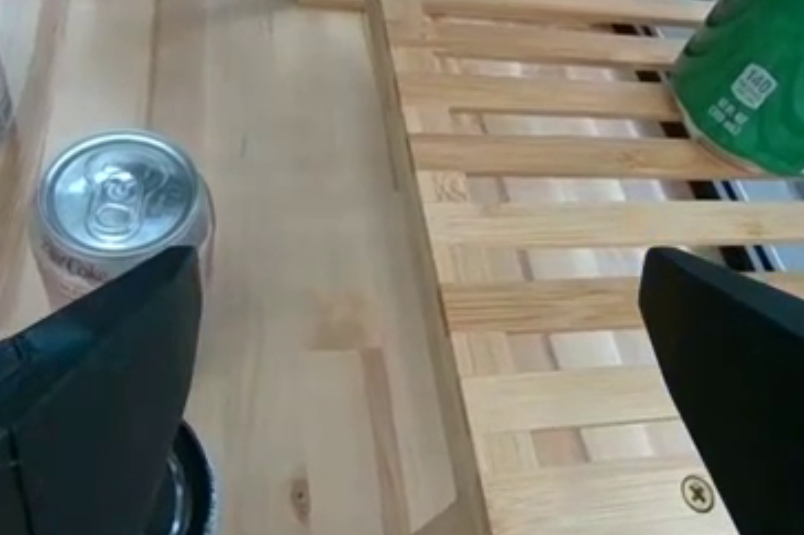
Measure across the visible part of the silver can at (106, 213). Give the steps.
Physical size ≈ 5.8 cm
Opposite edges: (35, 228), (208, 193)
Size in pixels = √((208 − 35)² + (228 − 193)²) = 177 px
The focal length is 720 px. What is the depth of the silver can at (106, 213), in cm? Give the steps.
Distance = focal length × physical size / size in pixels = 720 × 5.8 / 177 = 23.6 cm
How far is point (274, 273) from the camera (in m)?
0.378
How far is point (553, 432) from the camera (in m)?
0.182
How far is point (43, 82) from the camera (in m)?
0.421
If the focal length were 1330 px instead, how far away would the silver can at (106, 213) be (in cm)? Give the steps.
Distance = focal length × physical size / size in pixels = 1330 × 5.8 / 177 = 43.6 cm
